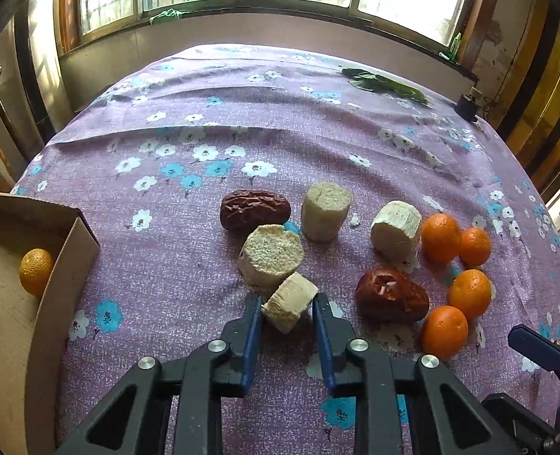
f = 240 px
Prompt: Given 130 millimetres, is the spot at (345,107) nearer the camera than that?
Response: No.

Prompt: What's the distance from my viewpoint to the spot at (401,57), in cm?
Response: 84.0 centimetres.

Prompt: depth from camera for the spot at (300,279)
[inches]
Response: 4.4 inches.

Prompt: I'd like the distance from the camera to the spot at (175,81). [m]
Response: 0.305 metres.

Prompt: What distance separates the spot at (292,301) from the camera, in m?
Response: 0.106 metres.

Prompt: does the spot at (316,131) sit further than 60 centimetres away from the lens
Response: No.

